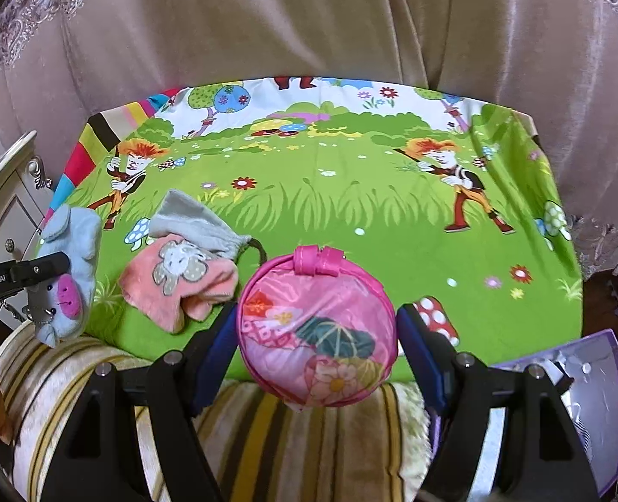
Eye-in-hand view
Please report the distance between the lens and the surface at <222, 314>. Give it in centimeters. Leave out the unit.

10.5

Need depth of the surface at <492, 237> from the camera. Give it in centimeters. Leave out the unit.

28.6

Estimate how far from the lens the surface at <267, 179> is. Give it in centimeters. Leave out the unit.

38.1

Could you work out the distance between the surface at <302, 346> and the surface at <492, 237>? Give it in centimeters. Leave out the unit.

31.1

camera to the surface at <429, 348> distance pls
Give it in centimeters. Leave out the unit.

8.1

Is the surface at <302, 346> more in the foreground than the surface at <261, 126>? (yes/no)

Yes.

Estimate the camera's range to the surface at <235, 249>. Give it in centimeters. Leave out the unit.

27.1

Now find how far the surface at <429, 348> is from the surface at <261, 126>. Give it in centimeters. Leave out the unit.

55.0

